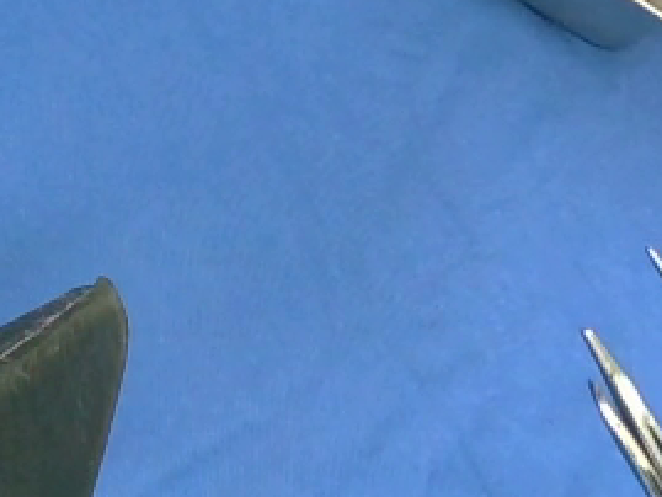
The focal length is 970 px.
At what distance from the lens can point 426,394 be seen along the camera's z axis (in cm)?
34.1

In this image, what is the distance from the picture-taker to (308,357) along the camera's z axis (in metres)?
0.325

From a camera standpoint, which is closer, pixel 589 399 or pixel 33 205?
pixel 33 205

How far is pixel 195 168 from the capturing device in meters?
0.322

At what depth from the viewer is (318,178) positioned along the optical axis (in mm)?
339

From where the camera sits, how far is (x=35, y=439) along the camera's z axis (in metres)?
0.120

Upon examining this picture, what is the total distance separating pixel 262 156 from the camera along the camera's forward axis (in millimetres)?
332

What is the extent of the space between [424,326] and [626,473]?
103mm

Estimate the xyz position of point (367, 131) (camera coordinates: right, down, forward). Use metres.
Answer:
(0.014, -0.043, 0.351)

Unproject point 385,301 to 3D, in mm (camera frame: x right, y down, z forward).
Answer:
(20, 18, 341)

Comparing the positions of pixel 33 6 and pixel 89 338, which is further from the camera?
pixel 33 6

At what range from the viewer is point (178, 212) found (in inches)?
12.46

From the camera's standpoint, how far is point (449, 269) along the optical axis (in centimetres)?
35.4

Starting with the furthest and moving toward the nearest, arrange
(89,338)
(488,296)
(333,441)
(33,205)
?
(488,296)
(333,441)
(33,205)
(89,338)

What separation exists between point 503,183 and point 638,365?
93 mm

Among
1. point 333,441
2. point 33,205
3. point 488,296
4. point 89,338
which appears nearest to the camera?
point 89,338

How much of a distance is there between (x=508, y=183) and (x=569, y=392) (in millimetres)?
84

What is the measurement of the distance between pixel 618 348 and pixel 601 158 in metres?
0.078

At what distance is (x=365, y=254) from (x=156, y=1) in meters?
0.112

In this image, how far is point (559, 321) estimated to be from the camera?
371 millimetres

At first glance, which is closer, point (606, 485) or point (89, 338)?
point (89, 338)

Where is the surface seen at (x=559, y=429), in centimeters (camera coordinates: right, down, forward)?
(8.6, 6.8, 36.2)
